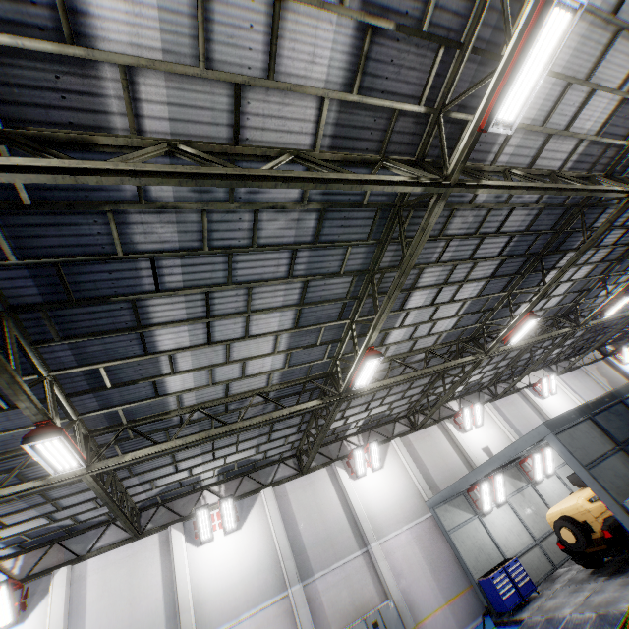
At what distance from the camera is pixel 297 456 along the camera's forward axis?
55.1 ft

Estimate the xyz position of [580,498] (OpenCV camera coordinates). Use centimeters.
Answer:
(965, 669, 1141)

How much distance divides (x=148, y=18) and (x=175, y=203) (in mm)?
2285

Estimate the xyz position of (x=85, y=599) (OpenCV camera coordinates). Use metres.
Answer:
(-8.43, 10.50, 11.61)

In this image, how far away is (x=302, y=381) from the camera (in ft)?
36.6

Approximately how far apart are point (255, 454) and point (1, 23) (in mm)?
14835

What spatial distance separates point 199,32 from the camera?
3902mm

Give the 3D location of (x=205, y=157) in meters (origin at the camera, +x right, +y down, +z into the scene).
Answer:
(-1.56, -2.24, 4.50)

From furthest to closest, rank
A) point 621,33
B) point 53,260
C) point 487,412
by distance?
point 487,412 → point 621,33 → point 53,260

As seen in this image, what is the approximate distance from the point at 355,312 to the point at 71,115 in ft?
24.0

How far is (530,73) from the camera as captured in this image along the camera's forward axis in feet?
14.7

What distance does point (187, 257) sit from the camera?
6.10 meters

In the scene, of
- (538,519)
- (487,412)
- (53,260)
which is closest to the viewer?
(53,260)

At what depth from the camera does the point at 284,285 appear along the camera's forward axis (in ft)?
25.2

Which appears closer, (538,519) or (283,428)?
(283,428)

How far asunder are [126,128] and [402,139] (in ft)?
15.6

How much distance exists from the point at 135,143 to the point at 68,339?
4.20 metres

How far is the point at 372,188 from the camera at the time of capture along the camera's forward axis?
206 inches

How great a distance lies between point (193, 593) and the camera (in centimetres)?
1230

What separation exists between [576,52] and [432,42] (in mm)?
3626

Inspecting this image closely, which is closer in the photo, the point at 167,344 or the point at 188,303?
the point at 188,303

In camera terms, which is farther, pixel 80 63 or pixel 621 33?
pixel 621 33

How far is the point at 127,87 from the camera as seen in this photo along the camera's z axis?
13.1 feet
